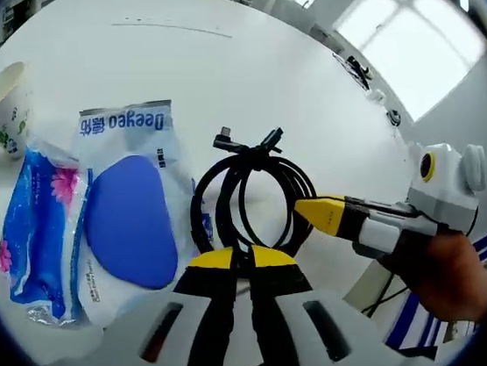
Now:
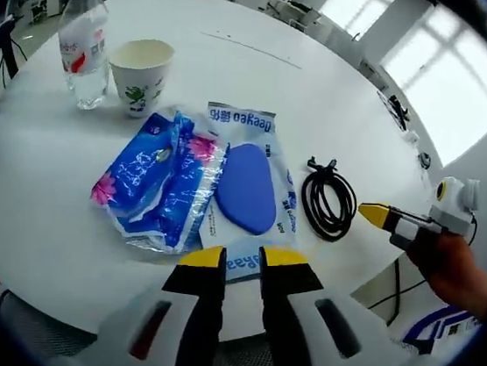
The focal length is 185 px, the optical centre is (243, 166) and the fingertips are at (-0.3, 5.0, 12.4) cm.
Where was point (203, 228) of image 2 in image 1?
[82, 293]
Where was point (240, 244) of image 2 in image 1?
[136, 305]
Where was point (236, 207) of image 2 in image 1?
[117, 257]
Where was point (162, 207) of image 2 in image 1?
[39, 272]
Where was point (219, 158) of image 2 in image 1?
[81, 194]
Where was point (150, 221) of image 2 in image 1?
[38, 288]
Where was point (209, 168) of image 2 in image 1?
[72, 211]
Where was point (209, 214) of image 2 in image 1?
[87, 273]
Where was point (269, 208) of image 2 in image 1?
[166, 247]
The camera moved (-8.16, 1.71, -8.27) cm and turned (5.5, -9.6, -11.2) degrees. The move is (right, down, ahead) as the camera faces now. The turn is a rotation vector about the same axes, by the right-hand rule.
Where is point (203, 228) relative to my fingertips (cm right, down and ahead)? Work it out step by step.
Match in image 1: (82, 293)
Lens distortion: too large to triangulate
Depth by eye ≈ 16.7 cm
Right of the camera ≈ -3.8 cm
Down from the camera ≈ 6.0 cm
Offset = (right, down, depth) - fingertips = (-3.8, 6.0, 16.7) - (-0.3, 5.0, 12.4) = (-3.5, 1.0, 4.3) cm
Is that point where the fingertips would close? no
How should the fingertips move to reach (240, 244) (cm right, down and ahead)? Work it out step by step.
Match in image 1: (136, 305)
Lens distortion: too large to triangulate
Depth by eye ≈ 17.8 cm
Right of the camera ≈ -0.3 cm
Down from the camera ≈ 8.0 cm
Offset = (right, down, depth) - fingertips = (-0.3, 8.0, 17.8) - (-0.3, 5.0, 12.4) = (0.0, 3.0, 5.4) cm
Is that point where the fingertips would close? no
